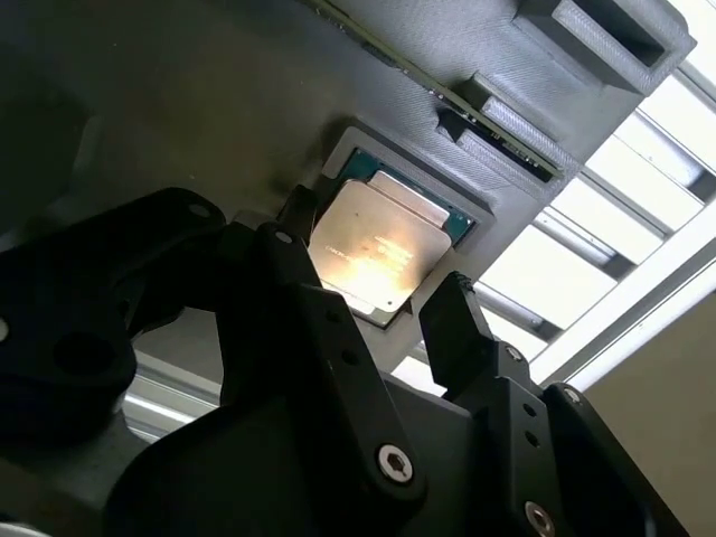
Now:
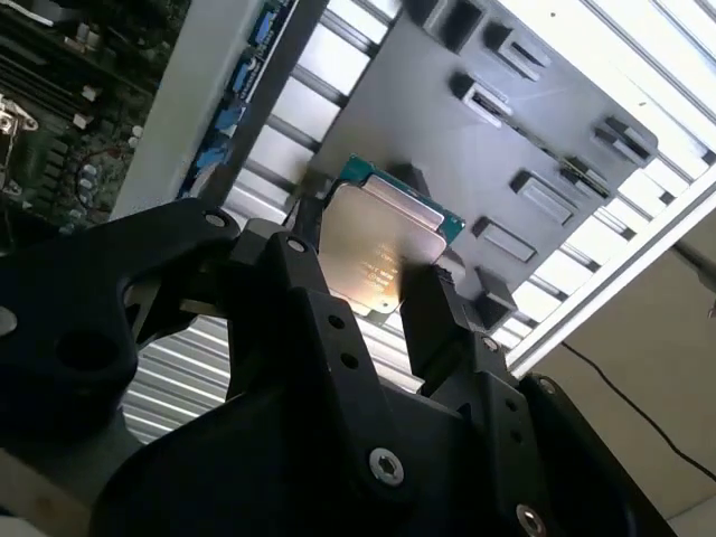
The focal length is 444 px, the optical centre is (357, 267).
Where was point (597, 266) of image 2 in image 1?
[555, 331]
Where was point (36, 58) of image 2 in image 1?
out of view
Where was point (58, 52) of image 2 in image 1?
out of view
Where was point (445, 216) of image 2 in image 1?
moved
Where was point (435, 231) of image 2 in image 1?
moved
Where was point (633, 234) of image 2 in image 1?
[628, 267]
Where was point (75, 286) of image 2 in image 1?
on the gripper
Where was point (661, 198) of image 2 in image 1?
[691, 187]
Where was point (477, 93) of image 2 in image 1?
out of view
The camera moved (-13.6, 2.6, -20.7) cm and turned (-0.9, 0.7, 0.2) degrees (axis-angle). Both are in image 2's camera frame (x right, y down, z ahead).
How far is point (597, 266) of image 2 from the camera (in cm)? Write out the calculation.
Same point in image 1: (555, 331)
Lens distortion: small
With the camera's turn undone = (555, 331) rotated by (0.9, -0.7, -0.2) degrees = (548, 323)
Shift in y = 323 - 266 = 57 px
Pixels from centre = 323 - 267 = 56 px
Depth = (focal length * move down - pixels from centre * move ahead) / shift = (444 * 2.6 - 56 * (-20.7)) / 57 = (1154.4 - (-1159.2)) / 57 = 2313.6 / 57 = 40.6 cm
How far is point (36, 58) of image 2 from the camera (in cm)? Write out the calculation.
Same point in image 1: out of view, so can't triangulate
Depth by eye ~ 27.4 cm
